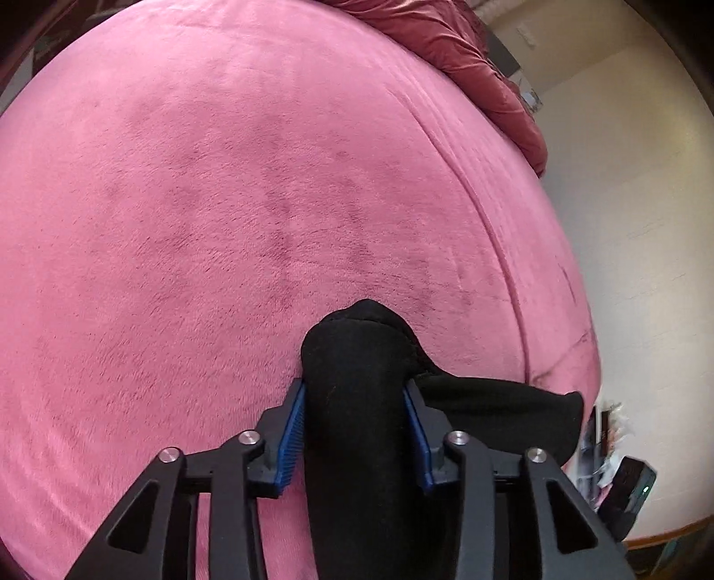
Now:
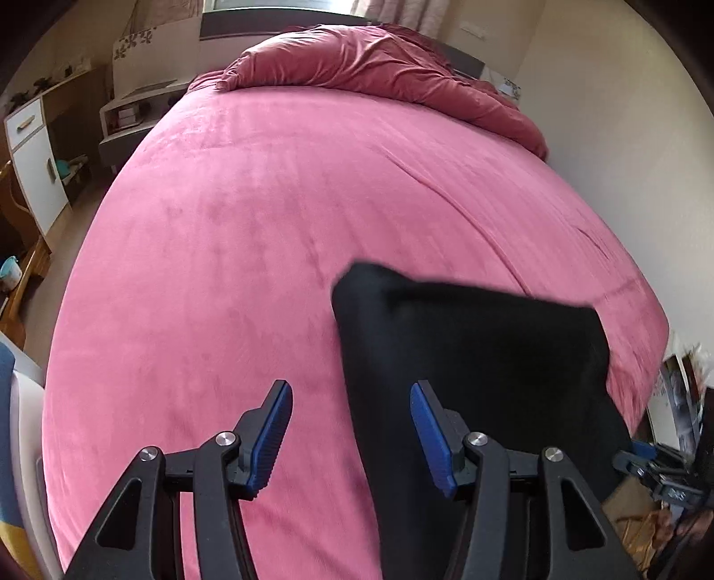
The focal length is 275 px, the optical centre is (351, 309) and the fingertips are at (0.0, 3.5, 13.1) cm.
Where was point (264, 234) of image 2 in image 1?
[205, 174]
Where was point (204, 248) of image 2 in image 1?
[95, 180]
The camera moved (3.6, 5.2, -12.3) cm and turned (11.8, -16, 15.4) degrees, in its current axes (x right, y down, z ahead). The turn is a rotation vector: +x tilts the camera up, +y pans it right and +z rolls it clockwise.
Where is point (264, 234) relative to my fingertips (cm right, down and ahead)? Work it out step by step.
Match in image 1: (205, 174)
Lens distortion: too large to triangulate
Estimated depth: about 27.6 cm
Right of the camera: about -9.3 cm
Down from the camera: about -8.1 cm
Offset = (right, down, depth) - fingertips = (-9.3, -8.1, 27.6) - (0.0, 3.5, 13.1) = (-9.3, -11.6, 14.5) cm
Would closing now pinch that exact spot? no
